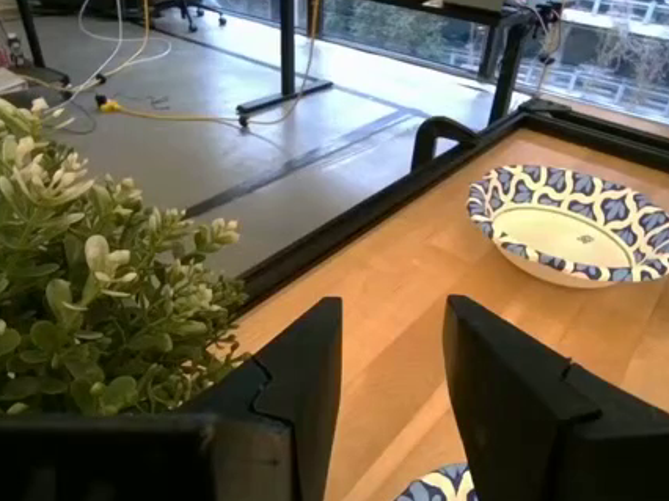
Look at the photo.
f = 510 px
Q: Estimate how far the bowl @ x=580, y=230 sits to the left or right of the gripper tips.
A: 21.7 cm right
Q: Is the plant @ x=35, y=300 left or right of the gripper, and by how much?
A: 8.9 cm left
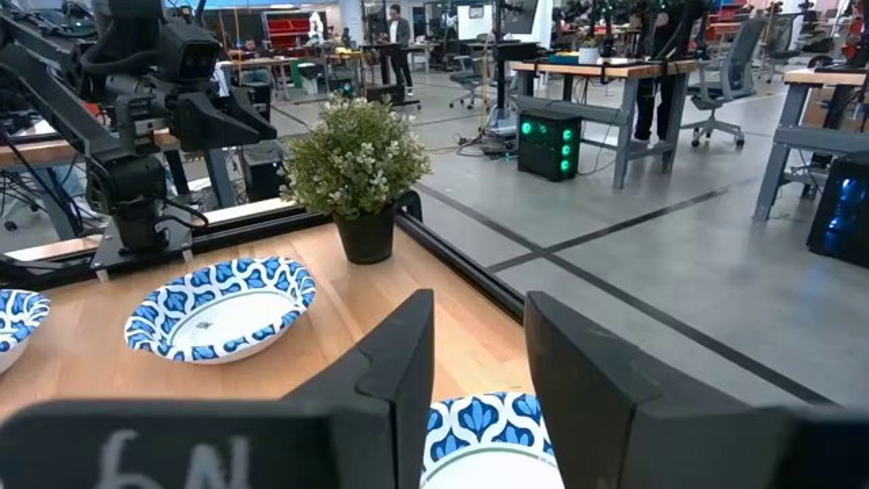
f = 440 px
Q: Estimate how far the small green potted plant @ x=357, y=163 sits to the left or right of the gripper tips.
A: 9.9 cm left
